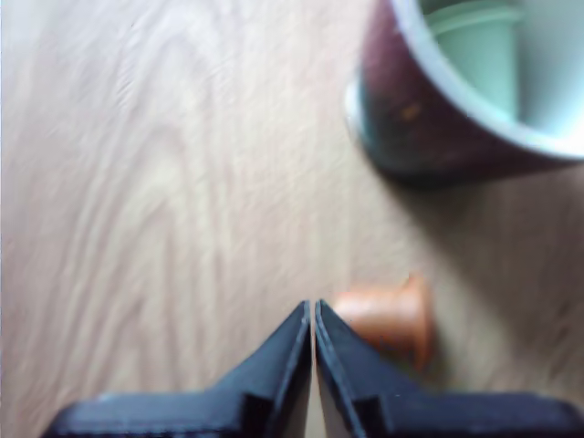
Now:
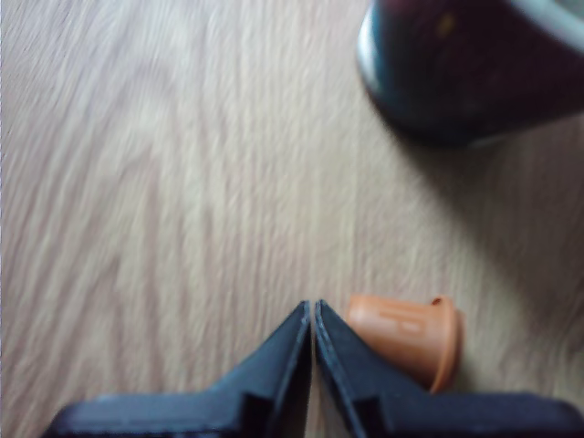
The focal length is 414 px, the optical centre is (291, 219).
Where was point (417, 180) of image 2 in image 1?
[405, 219]
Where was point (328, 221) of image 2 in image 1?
[325, 260]
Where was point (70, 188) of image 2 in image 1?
[98, 240]
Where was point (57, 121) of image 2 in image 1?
[84, 182]
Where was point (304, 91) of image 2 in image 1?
[300, 144]
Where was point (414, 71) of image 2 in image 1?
[392, 137]
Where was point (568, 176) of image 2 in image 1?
[547, 210]
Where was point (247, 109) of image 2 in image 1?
[250, 163]
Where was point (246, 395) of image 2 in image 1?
on the gripper
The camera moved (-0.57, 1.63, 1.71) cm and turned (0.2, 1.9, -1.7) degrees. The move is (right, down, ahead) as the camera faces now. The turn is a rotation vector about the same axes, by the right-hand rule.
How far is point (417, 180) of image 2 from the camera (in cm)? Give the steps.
Match in image 1: (405, 219)
Lens distortion: small
Without the rotation = (405, 219) rotated by (-0.2, -1.9, 1.7) degrees = (390, 224)
Parallax in y = 224 - 180 = 44 px
Pixels from centre = 224 - 219 = 5 px
Depth = (focal length · move down - pixels from centre · move ahead) / parallax = (414 · 1.63 - 5 · 1.71) / 44 = (674.82 - 8.55) / 44 = 666.27 / 44 = 15.1 cm
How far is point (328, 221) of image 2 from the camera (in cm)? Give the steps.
Match in image 1: (325, 260)
Lens distortion: small
Without the rotation = (325, 260) rotated by (-0.2, -1.9, 1.7) degrees = (310, 262)
Parallax in y = 262 - 221 = 41 px
Pixels from centre = 262 - 219 = 43 px
Depth = (focal length · move down - pixels from centre · move ahead) / parallax = (414 · 1.63 - 43 · 1.71) / 41 = (674.82 - 73.53) / 41 = 601.29 / 41 = 14.7 cm
